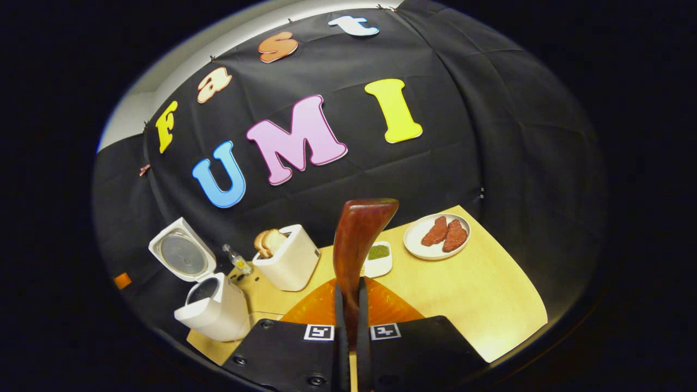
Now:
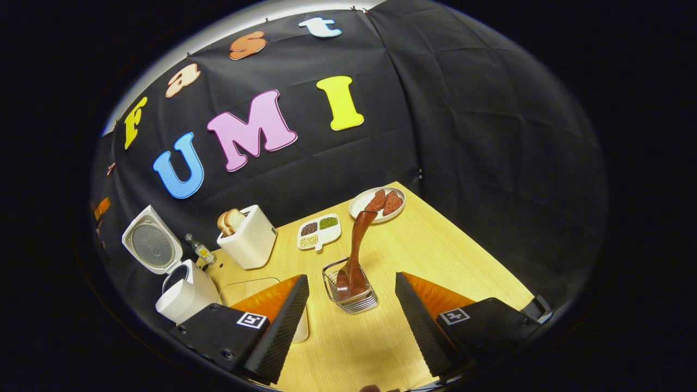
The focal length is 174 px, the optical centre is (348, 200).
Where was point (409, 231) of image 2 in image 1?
[469, 275]
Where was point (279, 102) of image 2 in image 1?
[324, 109]
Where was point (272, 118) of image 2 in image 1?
[318, 128]
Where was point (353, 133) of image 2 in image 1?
[410, 146]
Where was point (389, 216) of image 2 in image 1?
[451, 253]
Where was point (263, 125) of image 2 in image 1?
[308, 135]
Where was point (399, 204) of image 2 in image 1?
[463, 239]
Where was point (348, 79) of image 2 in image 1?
[400, 83]
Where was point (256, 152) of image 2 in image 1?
[301, 166]
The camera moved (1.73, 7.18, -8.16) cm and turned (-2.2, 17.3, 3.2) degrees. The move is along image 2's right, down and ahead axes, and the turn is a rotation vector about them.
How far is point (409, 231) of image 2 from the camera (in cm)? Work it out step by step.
Same point in image 1: (469, 275)
Lens distortion: too large to triangulate
Estimated depth ≈ 45.0 cm
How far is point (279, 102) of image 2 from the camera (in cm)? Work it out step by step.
Same point in image 1: (324, 109)
Lens distortion: too large to triangulate
Estimated depth ≈ 59.1 cm
